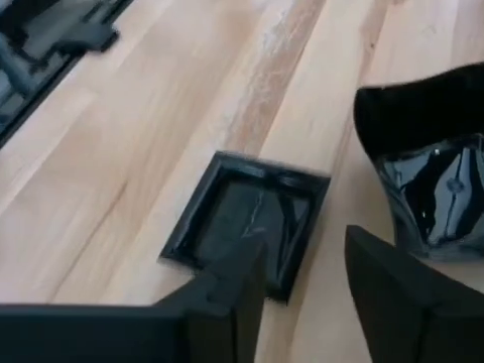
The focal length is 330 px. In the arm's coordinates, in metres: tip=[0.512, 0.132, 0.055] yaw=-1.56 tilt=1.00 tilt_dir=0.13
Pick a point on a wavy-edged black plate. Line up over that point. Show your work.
Wavy-edged black plate: pixel (472, 192)
Spot straight below the gripper: (311, 283)
Gap right in the image ≈ 0.077 m
Gap up in the image ≈ 0.036 m
Image right, in the arm's axes = (cos(yaw), sin(yaw)) = (cos(-1.56), sin(-1.56)) = (0.011, -1.000)
Image up, in the arm's axes = (-sin(yaw), cos(yaw)) = (1.000, 0.011)
Move = gap right * image right + gap up * image up = 0.077 * (0.011, -1.000) + 0.036 * (1.000, 0.011) = (0.037, -0.077) m
New position = tip + move = (0.512, 0.132) + (0.037, -0.077) = (0.549, 0.055) m
Distance to move = sqrt(0.037^2 + (-0.077)^2) = 0.085 m
Lined up before the move (within 0.02 m)? 0.085 >= 0.02, so no
